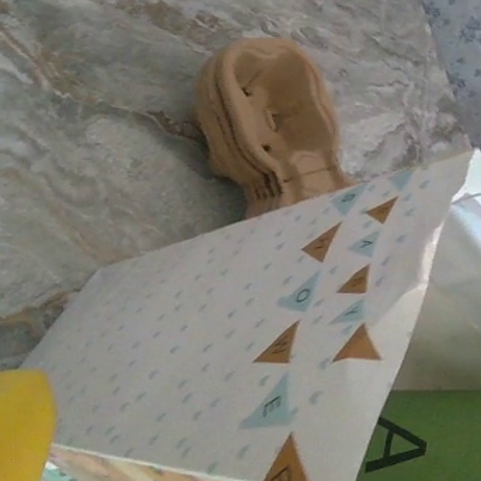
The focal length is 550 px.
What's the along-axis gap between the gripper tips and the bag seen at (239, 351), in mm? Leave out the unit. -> 60
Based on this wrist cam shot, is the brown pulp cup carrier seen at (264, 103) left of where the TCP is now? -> Yep
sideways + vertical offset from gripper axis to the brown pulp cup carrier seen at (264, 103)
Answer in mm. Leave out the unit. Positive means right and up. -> [-41, -56]
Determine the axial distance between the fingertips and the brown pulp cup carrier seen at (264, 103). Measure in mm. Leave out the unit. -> 372
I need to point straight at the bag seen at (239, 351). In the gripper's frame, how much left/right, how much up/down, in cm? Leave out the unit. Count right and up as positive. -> [-2, -4]
